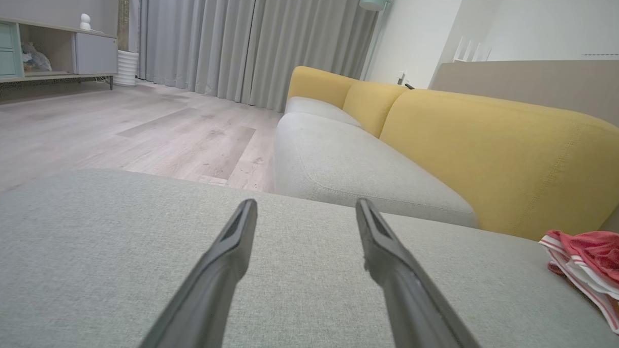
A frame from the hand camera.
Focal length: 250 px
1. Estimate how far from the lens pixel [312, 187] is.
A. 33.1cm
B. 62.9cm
B
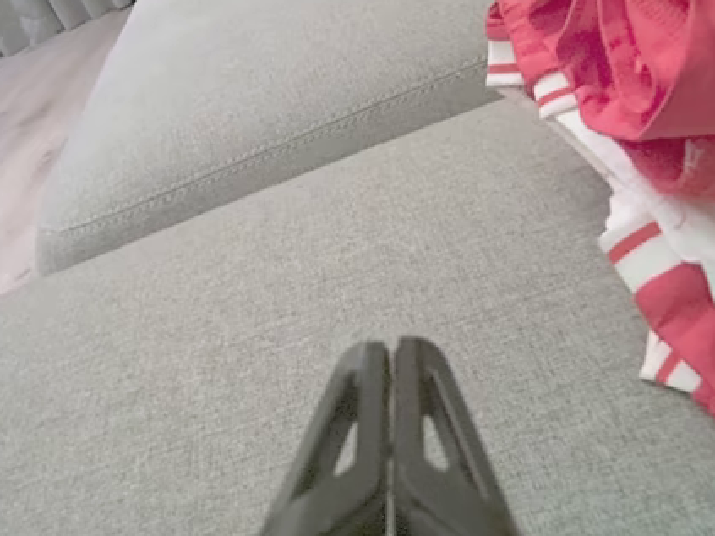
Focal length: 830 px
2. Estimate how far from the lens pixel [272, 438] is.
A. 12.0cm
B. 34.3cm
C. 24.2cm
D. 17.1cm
C
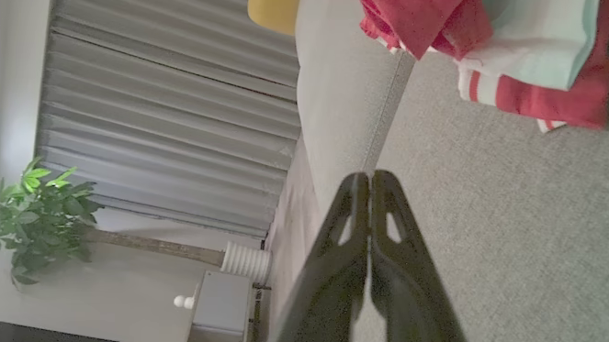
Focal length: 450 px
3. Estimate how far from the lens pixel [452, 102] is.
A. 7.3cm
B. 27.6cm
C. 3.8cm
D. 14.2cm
B
